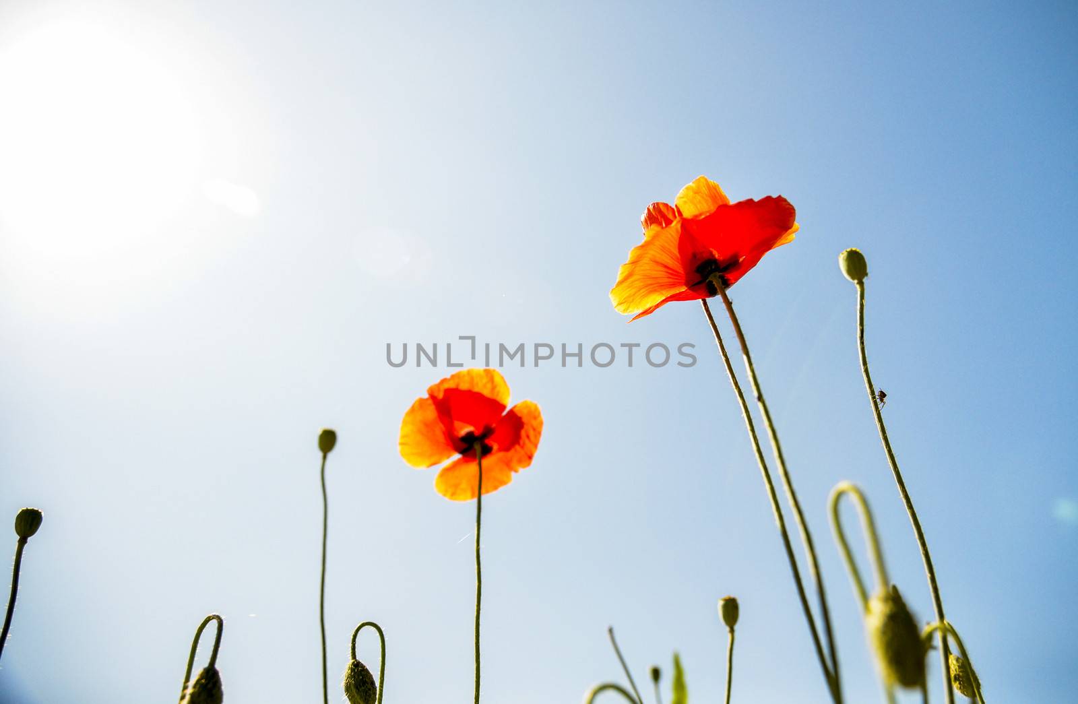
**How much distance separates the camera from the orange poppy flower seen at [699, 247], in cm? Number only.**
31.8

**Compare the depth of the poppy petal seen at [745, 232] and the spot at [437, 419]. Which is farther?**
spot at [437, 419]

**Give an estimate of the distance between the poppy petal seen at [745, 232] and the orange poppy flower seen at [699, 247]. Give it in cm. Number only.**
1.9

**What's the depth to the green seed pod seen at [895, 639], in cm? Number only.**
16.3

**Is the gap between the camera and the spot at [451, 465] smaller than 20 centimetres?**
no

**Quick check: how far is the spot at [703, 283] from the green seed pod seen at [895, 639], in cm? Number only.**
18.1

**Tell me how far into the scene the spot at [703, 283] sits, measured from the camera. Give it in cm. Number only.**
32.2

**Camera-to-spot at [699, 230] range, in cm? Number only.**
31.6

